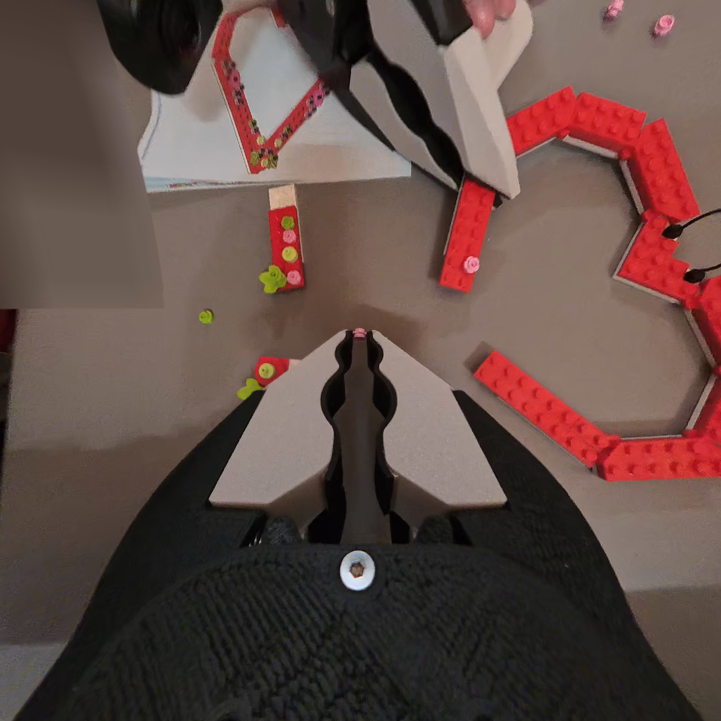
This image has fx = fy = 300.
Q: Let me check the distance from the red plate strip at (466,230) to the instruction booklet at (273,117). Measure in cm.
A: 14.4
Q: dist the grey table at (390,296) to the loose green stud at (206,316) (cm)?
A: 10.6
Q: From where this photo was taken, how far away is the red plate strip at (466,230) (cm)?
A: 14.4
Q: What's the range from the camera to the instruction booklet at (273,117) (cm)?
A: 18.8
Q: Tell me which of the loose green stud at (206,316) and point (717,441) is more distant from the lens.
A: loose green stud at (206,316)
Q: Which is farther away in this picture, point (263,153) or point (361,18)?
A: point (263,153)
